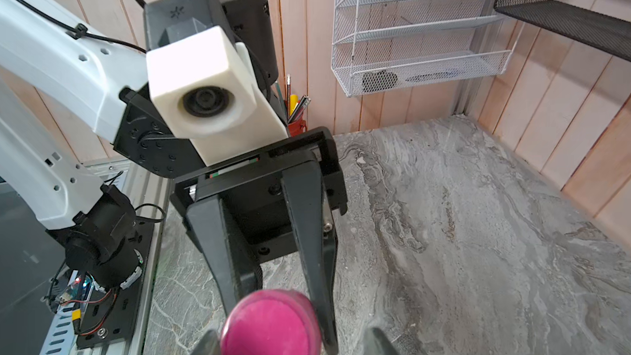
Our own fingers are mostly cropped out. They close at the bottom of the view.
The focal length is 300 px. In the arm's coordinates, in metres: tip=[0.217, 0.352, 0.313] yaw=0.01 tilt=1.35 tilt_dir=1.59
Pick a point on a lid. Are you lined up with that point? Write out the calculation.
Lid: at (269, 347)
Going straight down, the gripper lands at: (297, 347)
Offset right in the picture ≈ -0.009 m
Offset up in the picture ≈ -0.001 m
Picture right, in the arm's axes = (cos(yaw), sin(yaw)) = (cos(0.01), sin(0.01)) = (1.000, 0.010)
Picture up, in the arm's axes = (-sin(yaw), cos(yaw)) = (-0.010, 1.000)
Move = offset right × picture right + offset up × picture up = -0.009 × (1.000, 0.010) + (-0.001) × (-0.010, 1.000) = (-0.009, -0.001) m
Goal = tip + move = (0.217, 0.352) + (-0.009, -0.001) = (0.208, 0.351) m
Distance to move = √((-0.009)² + (-0.001)²) = 0.009 m
Lined up (within 0.02 m)? 0.009 < 0.02, so yes
